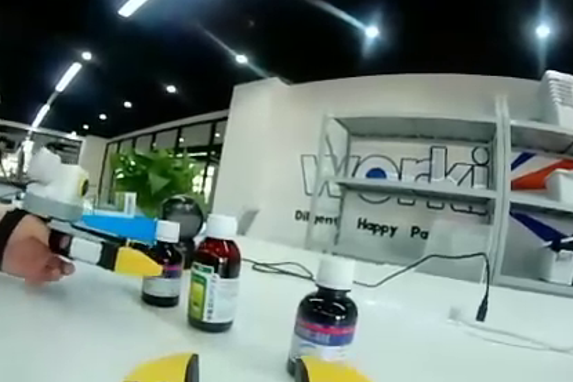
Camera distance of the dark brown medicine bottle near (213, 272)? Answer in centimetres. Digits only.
27
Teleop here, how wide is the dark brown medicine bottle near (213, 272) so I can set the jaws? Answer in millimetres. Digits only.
44
